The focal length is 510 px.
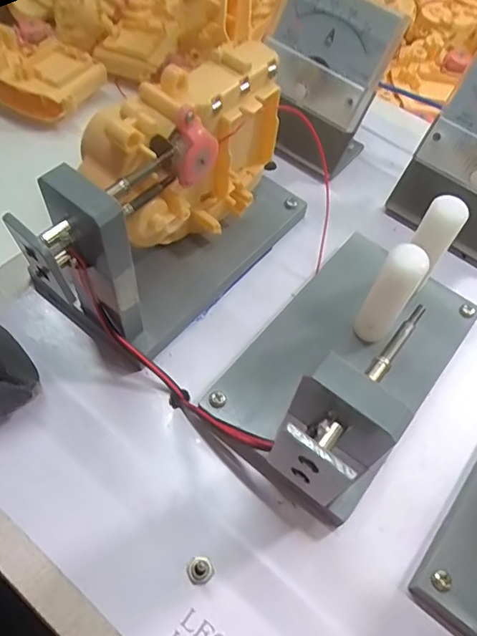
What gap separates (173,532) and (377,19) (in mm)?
240

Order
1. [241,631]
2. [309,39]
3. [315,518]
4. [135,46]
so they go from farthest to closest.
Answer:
[135,46], [309,39], [315,518], [241,631]

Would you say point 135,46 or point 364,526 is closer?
point 364,526

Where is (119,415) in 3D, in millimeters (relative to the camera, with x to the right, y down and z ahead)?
(-48, 39, 205)

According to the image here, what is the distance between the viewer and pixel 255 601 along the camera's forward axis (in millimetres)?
173

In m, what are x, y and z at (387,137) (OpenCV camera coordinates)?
(0.091, -0.111, 0.313)

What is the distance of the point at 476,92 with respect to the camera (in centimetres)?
23.2

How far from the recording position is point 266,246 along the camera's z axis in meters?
0.25

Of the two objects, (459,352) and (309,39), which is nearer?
(459,352)

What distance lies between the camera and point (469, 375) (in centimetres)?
22.2

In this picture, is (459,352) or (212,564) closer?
(212,564)

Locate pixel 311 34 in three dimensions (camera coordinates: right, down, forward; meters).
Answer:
(0.037, -0.142, 0.254)

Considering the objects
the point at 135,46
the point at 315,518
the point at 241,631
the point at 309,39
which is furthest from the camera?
the point at 135,46

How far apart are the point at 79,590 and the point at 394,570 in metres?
0.11

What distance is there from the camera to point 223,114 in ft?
0.65

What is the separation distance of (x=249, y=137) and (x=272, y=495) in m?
0.15

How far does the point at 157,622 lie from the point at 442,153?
230mm

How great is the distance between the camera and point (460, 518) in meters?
0.19

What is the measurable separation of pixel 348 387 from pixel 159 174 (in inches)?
4.12

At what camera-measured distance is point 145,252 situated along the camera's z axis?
8.91 inches

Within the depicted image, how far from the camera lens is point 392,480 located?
7.74 inches

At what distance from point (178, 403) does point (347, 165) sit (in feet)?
0.56

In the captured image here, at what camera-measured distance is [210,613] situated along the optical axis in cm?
17.0
